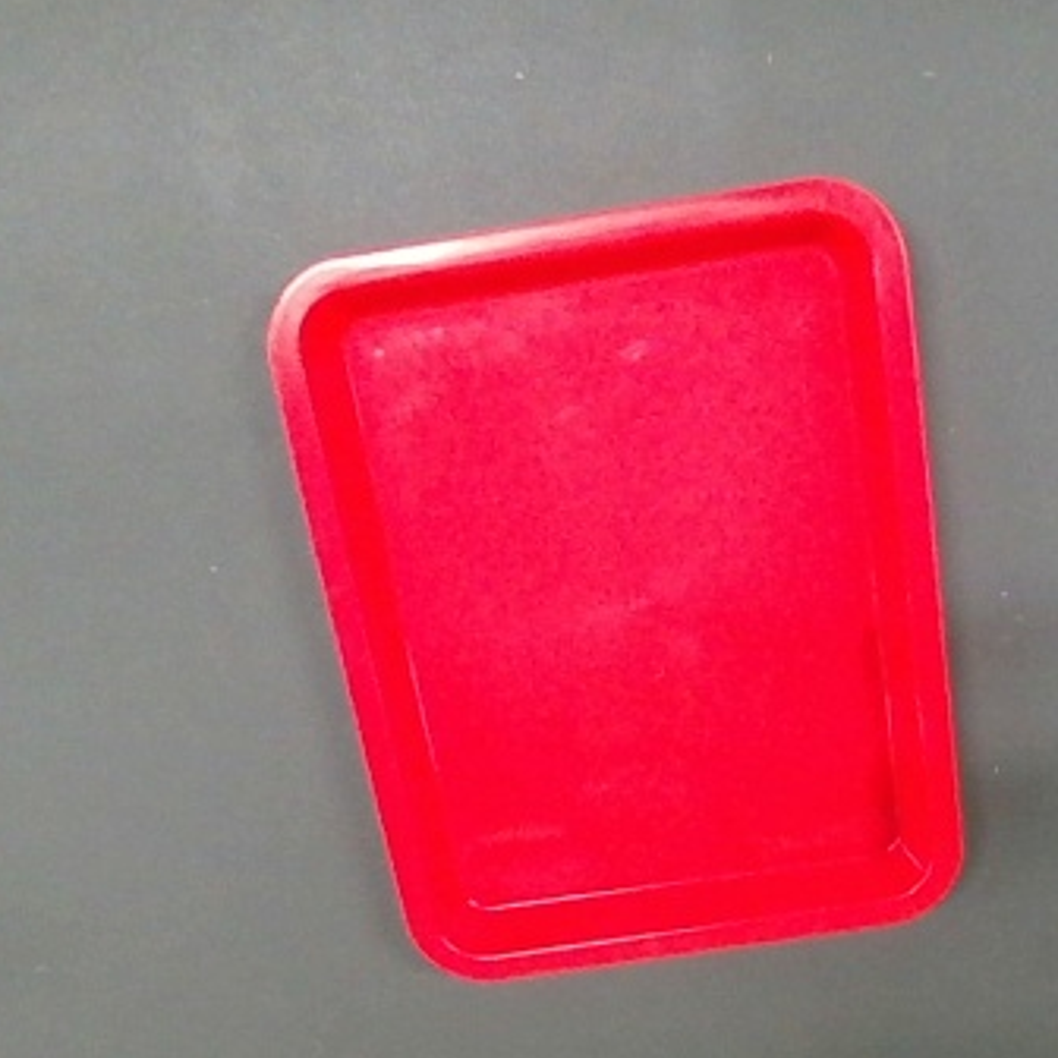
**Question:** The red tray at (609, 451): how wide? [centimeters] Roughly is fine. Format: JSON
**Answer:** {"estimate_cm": 27}

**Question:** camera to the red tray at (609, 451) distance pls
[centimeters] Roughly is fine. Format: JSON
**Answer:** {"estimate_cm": 54}

